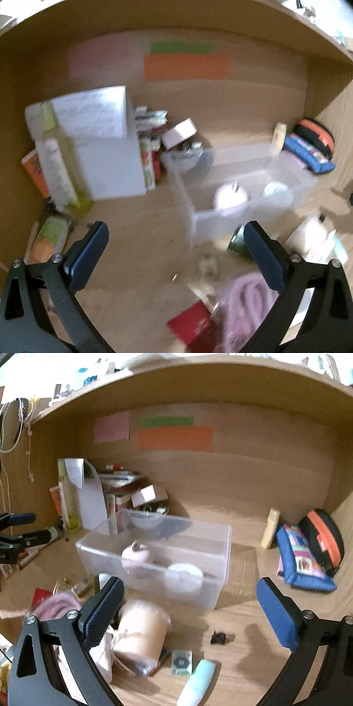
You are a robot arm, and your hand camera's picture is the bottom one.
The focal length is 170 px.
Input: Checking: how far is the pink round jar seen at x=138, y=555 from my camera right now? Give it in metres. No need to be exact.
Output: 0.29 metres
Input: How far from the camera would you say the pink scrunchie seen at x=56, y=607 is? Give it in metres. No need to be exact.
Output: 0.19 metres
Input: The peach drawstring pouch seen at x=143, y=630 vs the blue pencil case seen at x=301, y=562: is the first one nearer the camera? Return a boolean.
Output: true
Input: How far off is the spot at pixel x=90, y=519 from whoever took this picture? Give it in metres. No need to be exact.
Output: 0.44 metres
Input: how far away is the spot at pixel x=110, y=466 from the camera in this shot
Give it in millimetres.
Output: 469 millimetres
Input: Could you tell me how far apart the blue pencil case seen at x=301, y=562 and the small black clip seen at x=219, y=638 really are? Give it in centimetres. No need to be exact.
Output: 20 centimetres
